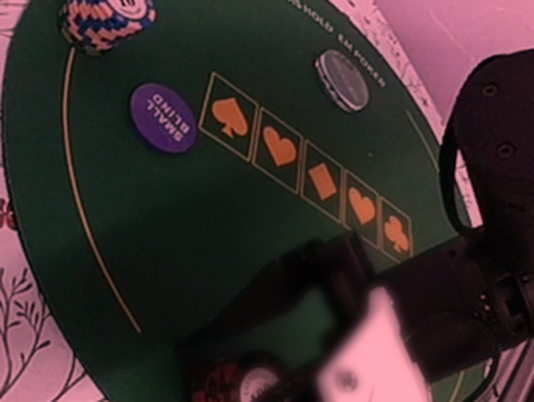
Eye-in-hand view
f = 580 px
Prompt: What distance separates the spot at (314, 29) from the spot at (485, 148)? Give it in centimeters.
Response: 38.3 centimetres

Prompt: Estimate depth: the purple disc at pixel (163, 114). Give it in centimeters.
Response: 33.7 centimetres

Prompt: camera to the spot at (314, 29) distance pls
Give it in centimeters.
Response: 52.5 centimetres

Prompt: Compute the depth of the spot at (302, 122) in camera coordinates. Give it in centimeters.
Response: 44.4 centimetres

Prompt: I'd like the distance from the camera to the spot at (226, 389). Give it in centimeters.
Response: 24.5 centimetres

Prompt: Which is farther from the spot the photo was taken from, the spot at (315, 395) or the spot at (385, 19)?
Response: the spot at (385, 19)

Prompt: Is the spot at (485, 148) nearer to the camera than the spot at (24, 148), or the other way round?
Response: the spot at (485, 148)

